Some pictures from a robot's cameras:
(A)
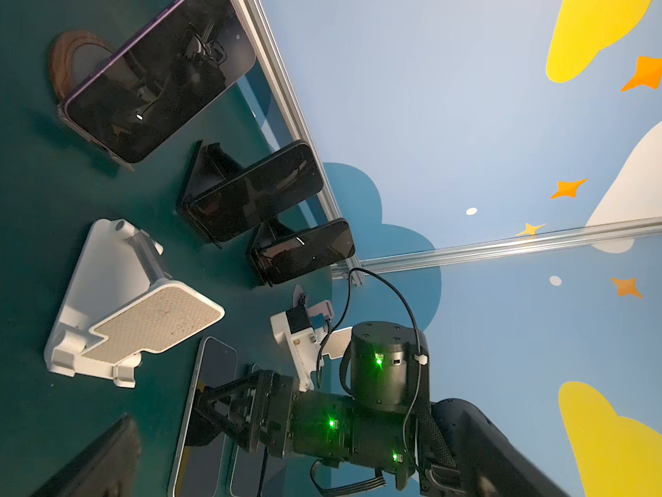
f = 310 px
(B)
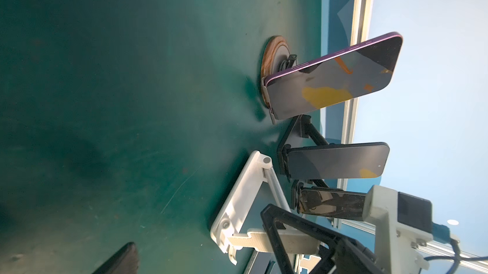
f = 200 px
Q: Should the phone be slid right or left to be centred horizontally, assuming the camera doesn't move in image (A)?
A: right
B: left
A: A
